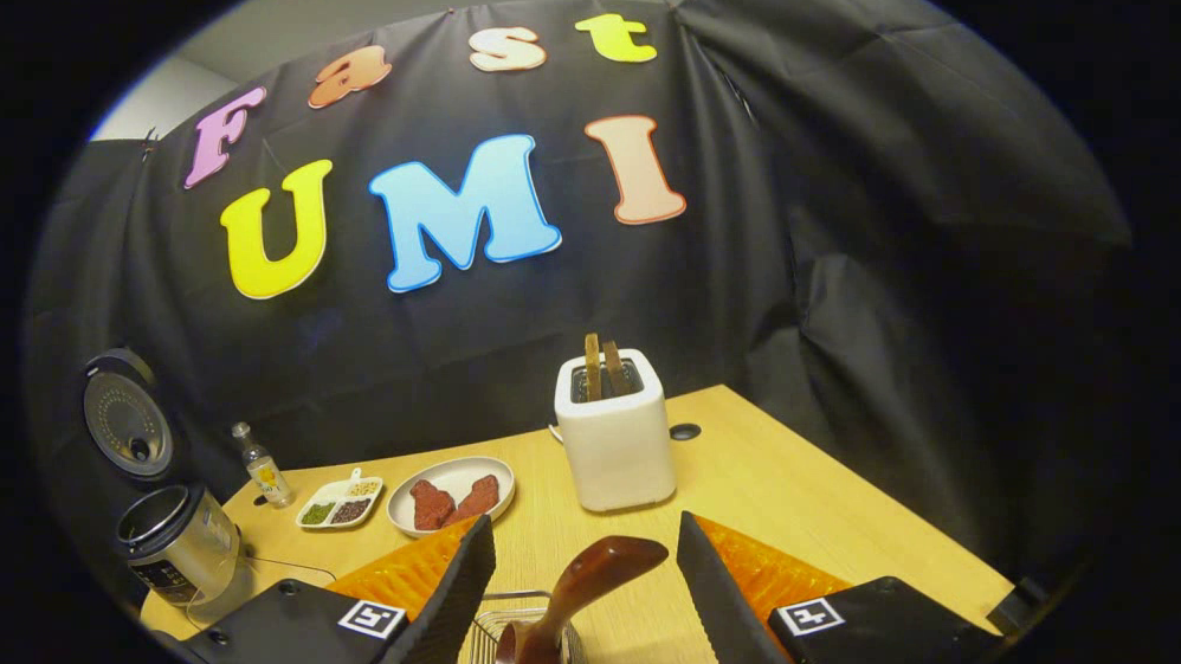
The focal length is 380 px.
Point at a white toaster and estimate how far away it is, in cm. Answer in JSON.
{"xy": [613, 433], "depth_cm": 38.1}
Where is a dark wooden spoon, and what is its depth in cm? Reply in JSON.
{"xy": [583, 592], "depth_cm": 13.2}
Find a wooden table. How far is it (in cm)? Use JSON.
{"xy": [831, 510], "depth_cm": 31.1}
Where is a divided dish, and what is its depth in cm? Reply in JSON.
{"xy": [335, 507], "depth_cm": 49.0}
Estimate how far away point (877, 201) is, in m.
0.481
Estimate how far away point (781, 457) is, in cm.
43.5
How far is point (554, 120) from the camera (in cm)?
65.2
